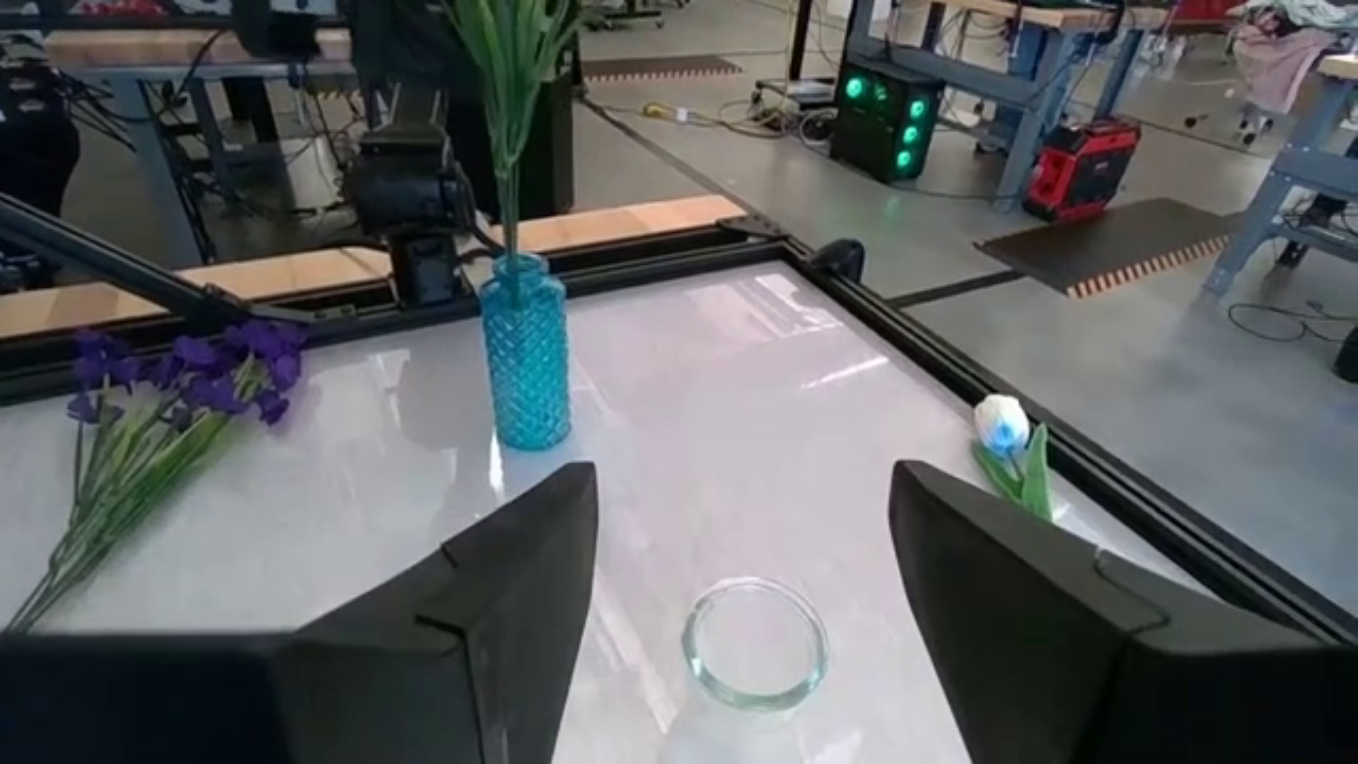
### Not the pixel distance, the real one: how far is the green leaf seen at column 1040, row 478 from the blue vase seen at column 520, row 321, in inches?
14.1 in.

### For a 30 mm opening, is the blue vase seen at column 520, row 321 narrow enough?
No.

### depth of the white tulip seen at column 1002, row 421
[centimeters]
49.6 cm.

